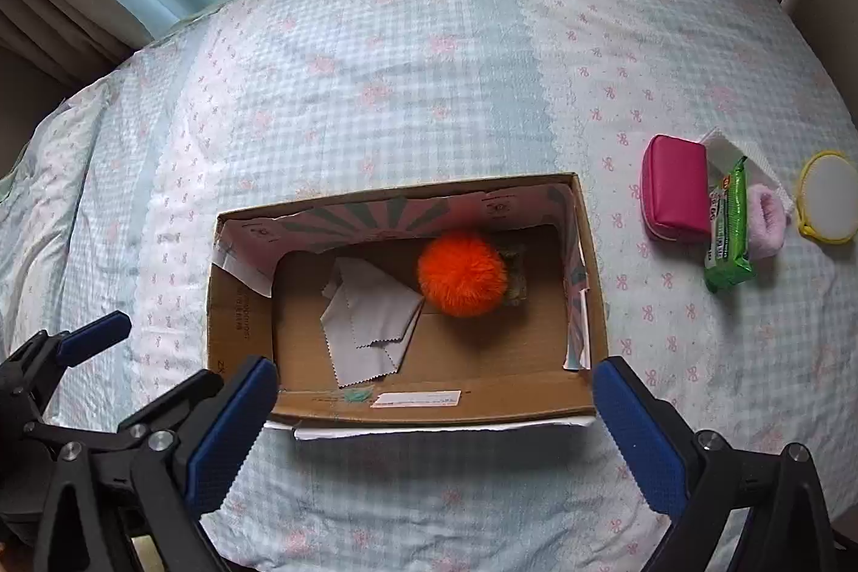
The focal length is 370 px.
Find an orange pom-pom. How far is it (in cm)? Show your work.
Location: (463, 272)
Opposite edges: (421, 292), (507, 255)
Size in the image = sqrt((507 - 421)^2 + (292 - 255)^2) = 94 px
True size: about 7.7 cm
Distance from the camera = focal length * true size / size in the image = 370 * 7.7 / 94 = 30.3 cm
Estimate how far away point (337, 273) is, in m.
0.372
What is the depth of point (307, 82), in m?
0.459
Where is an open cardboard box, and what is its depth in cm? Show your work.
Location: (432, 405)
Opposite edges: (398, 188), (411, 430)
Size in the image = sqrt((411 - 398)^2 + (430 - 188)^2) = 242 px
True size: about 17.7 cm
Distance from the camera = focal length * true size / size in the image = 370 * 17.7 / 242 = 27.1 cm
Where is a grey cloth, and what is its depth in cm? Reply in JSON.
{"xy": [371, 325], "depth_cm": 35.4}
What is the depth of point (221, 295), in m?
0.304
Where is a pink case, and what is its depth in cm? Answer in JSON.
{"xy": [674, 187], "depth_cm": 29.1}
